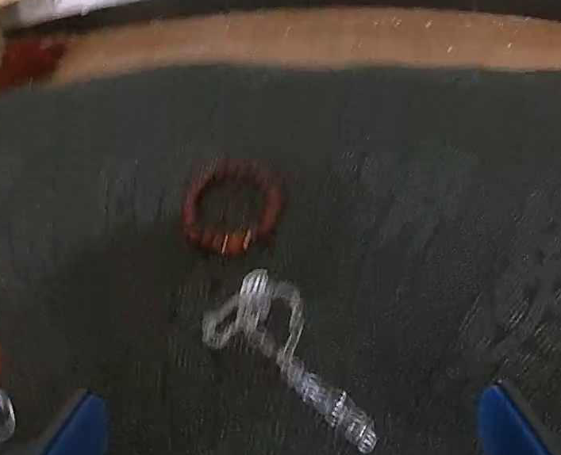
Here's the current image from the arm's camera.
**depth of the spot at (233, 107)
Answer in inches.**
14.0in

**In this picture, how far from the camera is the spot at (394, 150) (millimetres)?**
306mm

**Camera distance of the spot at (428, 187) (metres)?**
0.280m

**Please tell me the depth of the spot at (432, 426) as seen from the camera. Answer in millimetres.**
189mm

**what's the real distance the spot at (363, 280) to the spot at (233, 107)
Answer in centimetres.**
18.1cm

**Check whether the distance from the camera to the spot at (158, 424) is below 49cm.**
yes

